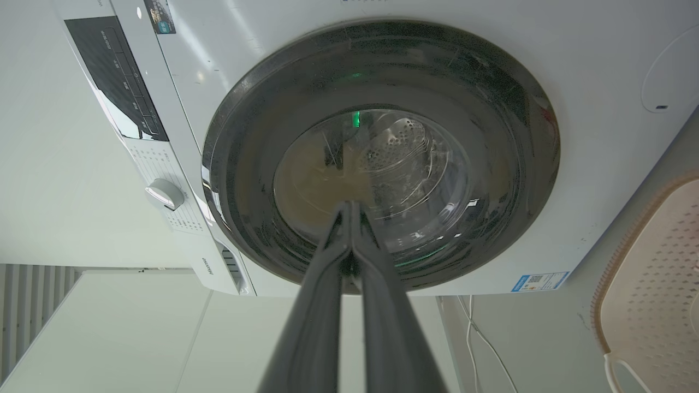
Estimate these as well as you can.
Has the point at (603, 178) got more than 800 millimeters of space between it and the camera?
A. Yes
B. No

B. No

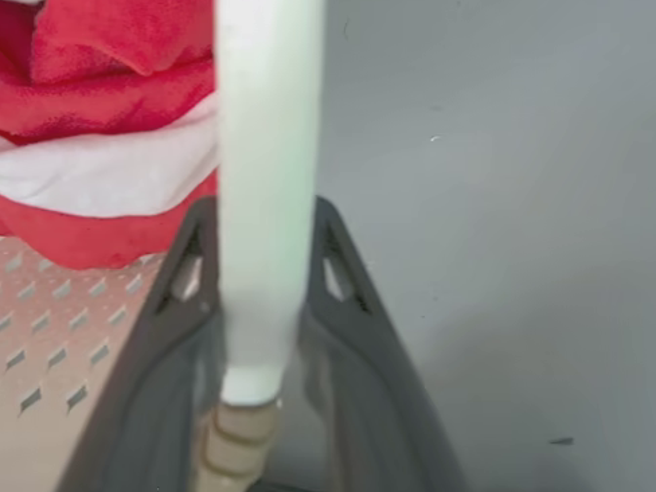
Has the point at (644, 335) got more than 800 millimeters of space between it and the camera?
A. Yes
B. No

B. No

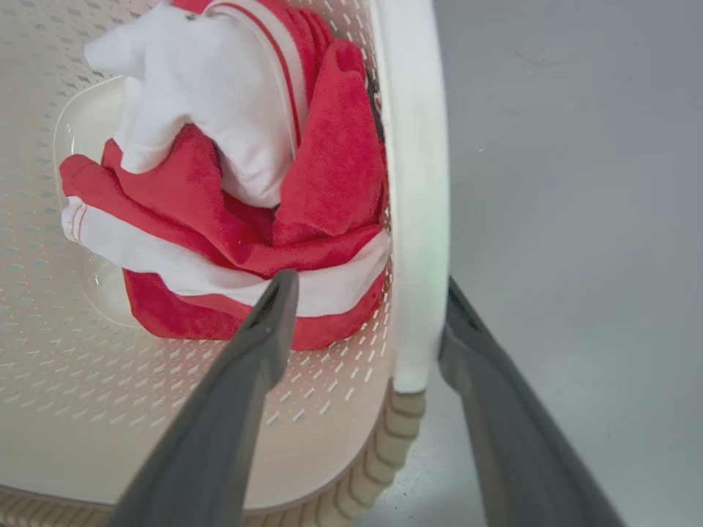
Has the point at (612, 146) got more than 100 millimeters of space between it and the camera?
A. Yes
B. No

A. Yes

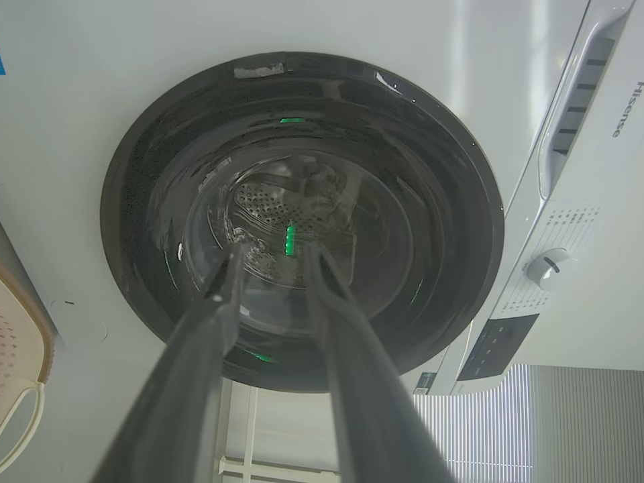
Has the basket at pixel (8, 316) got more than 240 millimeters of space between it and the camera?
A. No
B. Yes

B. Yes

